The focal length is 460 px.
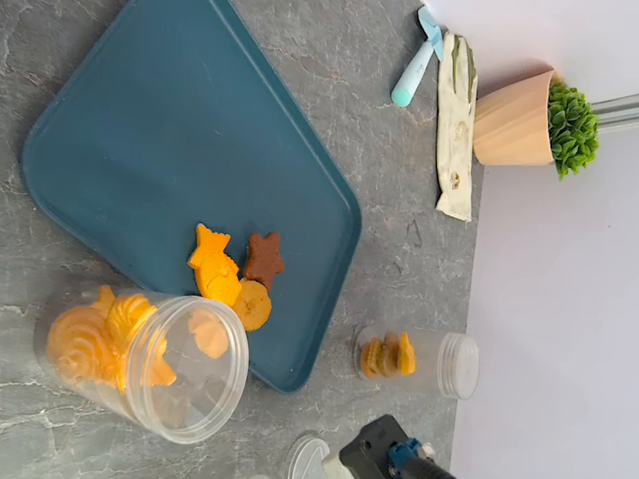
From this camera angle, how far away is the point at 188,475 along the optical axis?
339 millimetres

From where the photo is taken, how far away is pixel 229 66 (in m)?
0.387

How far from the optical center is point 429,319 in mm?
687

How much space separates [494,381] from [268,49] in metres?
0.652

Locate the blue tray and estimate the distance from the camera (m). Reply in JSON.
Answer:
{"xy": [159, 115], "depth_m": 0.332}

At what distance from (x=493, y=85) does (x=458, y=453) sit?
0.601m

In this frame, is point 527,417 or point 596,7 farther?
point 527,417

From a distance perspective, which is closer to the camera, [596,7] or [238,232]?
[238,232]

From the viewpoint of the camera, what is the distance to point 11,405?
0.802ft

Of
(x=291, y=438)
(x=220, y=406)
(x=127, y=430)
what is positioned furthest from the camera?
(x=291, y=438)

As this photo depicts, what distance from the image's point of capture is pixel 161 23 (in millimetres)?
337

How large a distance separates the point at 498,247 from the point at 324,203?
514mm

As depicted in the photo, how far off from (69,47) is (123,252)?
123mm

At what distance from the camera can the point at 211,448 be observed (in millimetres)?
359

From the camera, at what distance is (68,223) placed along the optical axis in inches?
10.82

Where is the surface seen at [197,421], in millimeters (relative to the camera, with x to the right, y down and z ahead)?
(-58, 81, 207)

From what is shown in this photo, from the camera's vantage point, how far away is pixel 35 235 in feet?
0.858

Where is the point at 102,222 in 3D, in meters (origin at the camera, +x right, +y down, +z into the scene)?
(-0.143, -0.010, 0.293)
